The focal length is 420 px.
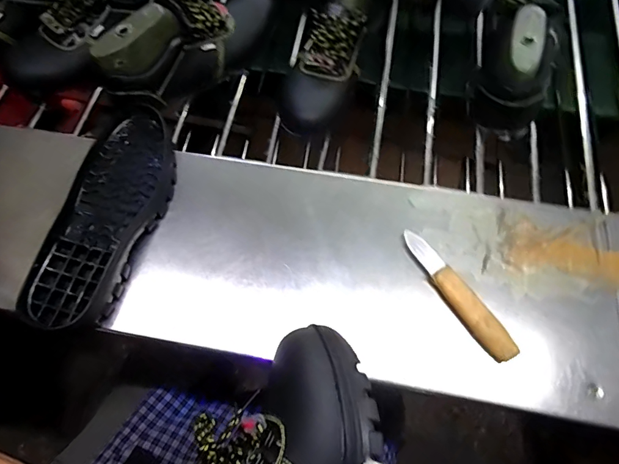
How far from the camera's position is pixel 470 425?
1075mm

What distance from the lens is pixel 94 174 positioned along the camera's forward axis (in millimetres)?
491

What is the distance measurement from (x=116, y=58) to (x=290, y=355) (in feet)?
1.35

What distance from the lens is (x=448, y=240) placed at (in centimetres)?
50.3

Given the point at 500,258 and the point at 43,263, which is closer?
the point at 43,263

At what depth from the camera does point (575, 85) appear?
0.66 meters

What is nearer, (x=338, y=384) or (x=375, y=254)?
(x=338, y=384)

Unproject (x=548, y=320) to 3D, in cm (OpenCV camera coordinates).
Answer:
(25.4, 9.5, 47.8)

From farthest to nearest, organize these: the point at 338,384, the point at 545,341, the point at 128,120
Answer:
the point at 128,120
the point at 545,341
the point at 338,384

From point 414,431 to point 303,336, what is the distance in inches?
32.84

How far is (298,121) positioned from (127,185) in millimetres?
232

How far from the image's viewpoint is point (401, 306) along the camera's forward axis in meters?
0.48

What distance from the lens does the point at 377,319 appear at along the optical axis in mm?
471

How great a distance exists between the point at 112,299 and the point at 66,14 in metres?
0.40

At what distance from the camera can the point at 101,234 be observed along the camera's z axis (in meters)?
0.46

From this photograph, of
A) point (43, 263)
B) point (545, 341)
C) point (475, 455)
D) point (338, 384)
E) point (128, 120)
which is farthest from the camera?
point (475, 455)

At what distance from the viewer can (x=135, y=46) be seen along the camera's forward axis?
510 mm

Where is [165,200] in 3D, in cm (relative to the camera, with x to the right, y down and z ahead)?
(-17.5, -3.8, 49.3)

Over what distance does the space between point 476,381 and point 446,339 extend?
4.9cm

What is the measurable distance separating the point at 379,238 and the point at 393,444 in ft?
1.02

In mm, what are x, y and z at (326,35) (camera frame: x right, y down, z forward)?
(20, -251, 542)

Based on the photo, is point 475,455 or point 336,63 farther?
point 475,455

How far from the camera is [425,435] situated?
1071mm
